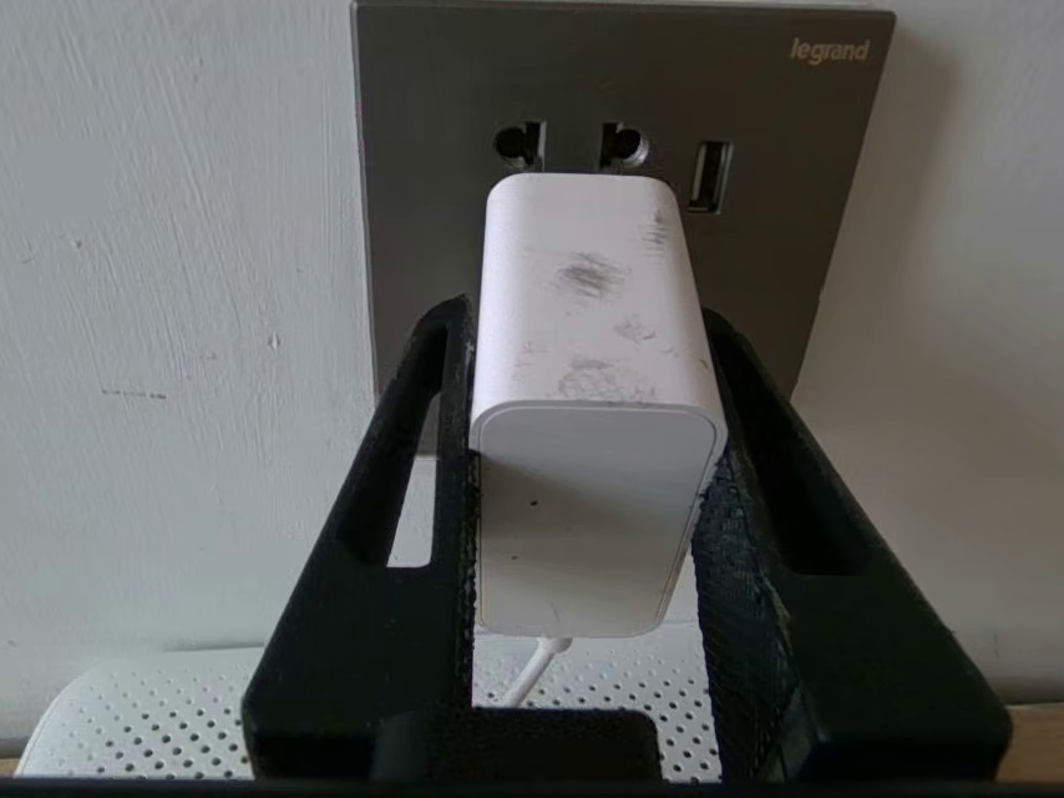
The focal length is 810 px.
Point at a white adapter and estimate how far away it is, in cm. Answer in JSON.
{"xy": [589, 399], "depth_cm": 9.3}
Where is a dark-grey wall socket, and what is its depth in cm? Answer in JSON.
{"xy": [765, 151], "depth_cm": 14.0}
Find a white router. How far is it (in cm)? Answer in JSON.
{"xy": [142, 725], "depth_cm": 19.5}
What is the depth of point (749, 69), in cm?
13.2
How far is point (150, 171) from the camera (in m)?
0.14
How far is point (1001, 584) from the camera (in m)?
0.22
